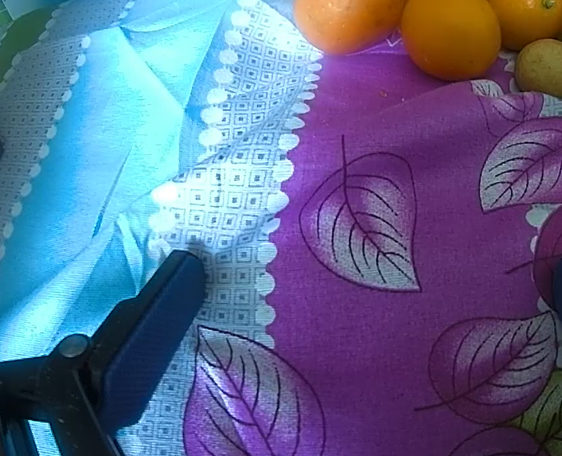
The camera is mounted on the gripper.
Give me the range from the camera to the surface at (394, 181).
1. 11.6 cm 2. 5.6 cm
1. 11.6 cm
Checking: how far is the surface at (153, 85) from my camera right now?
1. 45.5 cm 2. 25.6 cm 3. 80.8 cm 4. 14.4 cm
4. 14.4 cm
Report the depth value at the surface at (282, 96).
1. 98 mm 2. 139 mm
2. 139 mm
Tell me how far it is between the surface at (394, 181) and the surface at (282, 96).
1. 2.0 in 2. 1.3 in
1. 2.0 in
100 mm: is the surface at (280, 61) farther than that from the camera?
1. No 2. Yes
2. Yes
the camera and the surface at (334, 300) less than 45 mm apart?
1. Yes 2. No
2. No
